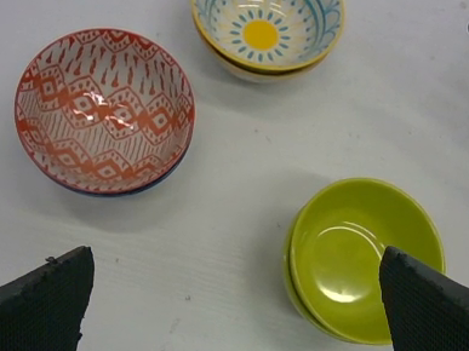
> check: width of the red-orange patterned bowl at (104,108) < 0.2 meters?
Yes
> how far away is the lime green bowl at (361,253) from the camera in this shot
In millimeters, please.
Approximately 370 millimeters
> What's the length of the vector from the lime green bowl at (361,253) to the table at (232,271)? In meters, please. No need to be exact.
Approximately 0.10 meters
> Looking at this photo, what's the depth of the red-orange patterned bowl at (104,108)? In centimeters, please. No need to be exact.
Approximately 37 centimeters
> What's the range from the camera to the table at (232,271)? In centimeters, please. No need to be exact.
Approximately 38 centimeters
